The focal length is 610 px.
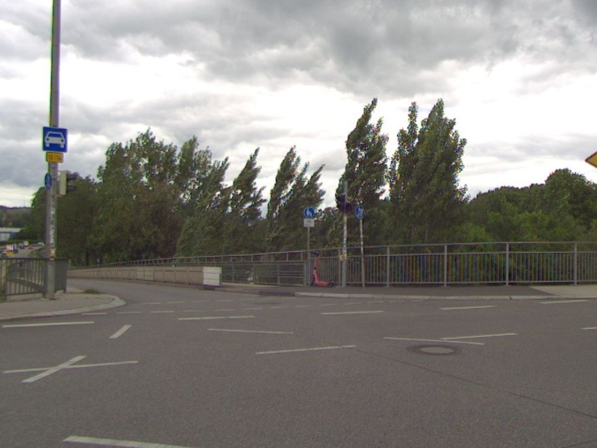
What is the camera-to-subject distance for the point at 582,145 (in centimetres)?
2169

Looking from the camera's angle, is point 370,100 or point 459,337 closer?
point 459,337

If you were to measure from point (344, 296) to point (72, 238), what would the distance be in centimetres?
6636

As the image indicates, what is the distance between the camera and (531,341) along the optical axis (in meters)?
8.77

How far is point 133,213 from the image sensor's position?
172 feet

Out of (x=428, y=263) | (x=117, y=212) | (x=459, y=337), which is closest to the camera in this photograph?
(x=459, y=337)

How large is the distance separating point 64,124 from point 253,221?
67.0ft

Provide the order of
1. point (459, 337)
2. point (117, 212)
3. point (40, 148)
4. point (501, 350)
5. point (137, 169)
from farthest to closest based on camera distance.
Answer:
point (137, 169)
point (117, 212)
point (40, 148)
point (459, 337)
point (501, 350)

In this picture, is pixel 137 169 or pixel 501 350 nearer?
pixel 501 350

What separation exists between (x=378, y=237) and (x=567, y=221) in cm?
1280

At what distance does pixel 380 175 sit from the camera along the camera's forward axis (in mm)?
24878

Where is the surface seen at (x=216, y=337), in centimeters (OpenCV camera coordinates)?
(-124, 165, 924)

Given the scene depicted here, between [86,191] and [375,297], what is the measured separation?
222ft

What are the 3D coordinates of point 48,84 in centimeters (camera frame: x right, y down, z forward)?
(-763, -410, 1880)

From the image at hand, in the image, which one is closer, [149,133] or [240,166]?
[240,166]

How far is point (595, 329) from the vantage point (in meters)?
10.00

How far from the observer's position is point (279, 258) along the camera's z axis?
29800 mm

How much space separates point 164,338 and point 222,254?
2677cm

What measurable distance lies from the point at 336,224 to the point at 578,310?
12.8 meters

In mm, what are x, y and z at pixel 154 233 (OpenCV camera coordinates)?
(-11729, 759, 49799)

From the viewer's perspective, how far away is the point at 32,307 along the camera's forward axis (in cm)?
1251

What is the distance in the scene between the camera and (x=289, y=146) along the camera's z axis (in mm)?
31343

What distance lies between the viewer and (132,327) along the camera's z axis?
10.3 meters
